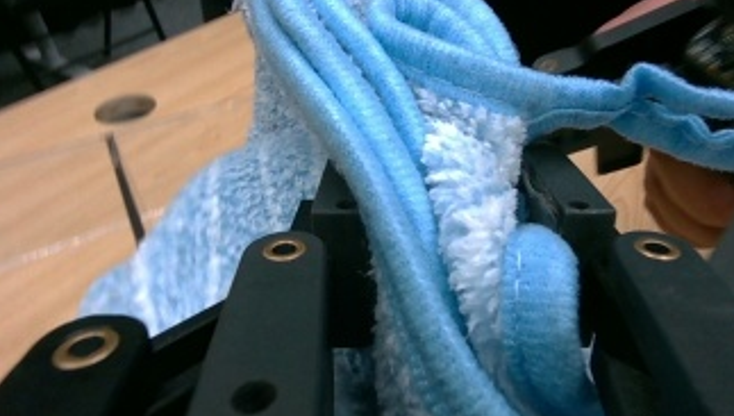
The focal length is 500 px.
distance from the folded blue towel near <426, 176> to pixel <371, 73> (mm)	20
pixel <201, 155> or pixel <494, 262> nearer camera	pixel <494, 262>
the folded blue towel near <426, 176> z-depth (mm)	79
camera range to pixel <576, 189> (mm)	81
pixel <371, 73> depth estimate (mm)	82
